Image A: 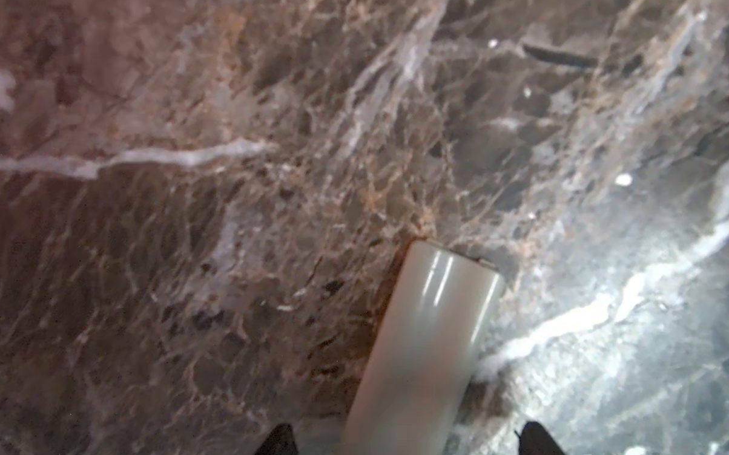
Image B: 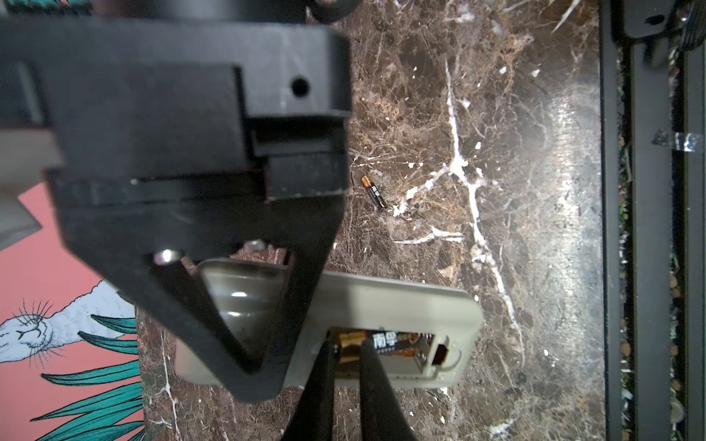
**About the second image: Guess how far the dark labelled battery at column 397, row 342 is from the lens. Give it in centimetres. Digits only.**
11

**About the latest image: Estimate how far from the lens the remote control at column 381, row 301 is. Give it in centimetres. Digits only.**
10

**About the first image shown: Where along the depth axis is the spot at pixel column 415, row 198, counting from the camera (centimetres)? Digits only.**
9

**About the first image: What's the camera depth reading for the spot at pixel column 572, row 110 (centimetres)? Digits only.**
9

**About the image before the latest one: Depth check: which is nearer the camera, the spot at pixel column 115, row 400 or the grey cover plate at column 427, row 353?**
grey cover plate at column 427, row 353

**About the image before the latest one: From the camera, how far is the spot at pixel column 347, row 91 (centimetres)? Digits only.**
9

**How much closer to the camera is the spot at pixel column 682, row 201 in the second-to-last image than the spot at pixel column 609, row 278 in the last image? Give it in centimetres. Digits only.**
13

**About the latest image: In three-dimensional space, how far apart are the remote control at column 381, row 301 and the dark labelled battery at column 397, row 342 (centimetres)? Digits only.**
2

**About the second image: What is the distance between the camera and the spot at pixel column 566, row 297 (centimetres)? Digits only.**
23

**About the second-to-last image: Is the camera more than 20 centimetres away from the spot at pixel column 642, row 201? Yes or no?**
No

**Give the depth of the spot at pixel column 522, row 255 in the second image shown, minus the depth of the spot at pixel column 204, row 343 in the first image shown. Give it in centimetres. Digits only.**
13

